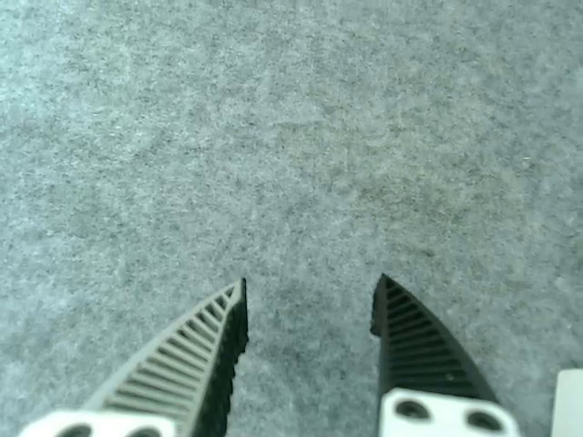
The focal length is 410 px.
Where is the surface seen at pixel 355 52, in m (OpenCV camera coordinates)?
(0.034, -0.087, 0.215)

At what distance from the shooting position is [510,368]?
17.0 centimetres

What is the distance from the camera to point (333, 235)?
0.596ft

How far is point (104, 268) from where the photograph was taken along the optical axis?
0.169 meters

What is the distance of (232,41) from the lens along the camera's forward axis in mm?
211

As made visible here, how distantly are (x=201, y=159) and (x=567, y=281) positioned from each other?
0.571 ft

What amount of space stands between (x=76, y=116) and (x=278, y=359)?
141mm

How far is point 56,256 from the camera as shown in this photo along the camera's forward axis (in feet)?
0.556

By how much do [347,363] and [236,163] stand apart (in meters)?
0.099

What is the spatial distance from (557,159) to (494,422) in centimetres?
17.5

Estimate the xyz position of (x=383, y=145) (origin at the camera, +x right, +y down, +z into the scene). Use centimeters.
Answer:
(4.5, -3.6, 19.9)

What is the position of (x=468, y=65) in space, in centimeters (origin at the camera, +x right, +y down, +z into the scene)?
(9.5, -8.2, 22.0)

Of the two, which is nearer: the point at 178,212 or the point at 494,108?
the point at 178,212

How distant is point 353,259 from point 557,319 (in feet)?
0.300

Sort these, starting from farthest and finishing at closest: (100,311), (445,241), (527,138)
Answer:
1. (527,138)
2. (445,241)
3. (100,311)

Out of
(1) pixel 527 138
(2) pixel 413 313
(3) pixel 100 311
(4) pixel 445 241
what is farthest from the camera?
(1) pixel 527 138

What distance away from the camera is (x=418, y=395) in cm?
7.7

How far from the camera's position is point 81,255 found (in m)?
0.170

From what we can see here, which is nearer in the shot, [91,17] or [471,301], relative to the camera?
[471,301]

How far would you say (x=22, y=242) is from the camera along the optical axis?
0.170 metres

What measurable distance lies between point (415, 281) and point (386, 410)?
111mm

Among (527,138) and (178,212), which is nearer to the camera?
(178,212)

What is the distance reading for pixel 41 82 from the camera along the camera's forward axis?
0.194 metres
